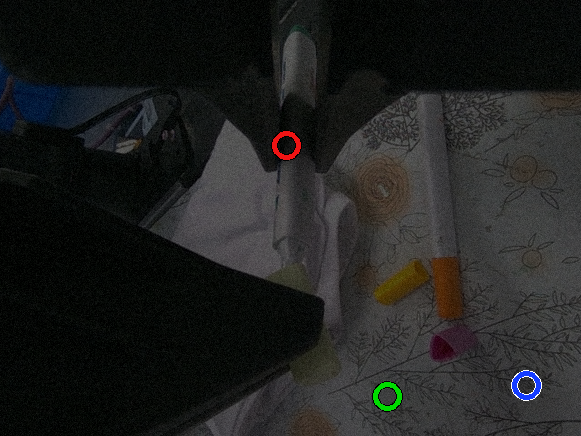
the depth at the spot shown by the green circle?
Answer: 0.225 metres.
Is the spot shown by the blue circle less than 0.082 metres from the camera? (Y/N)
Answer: N.
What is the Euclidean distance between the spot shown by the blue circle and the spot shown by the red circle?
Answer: 0.157 metres.
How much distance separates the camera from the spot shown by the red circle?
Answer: 0.123 metres.
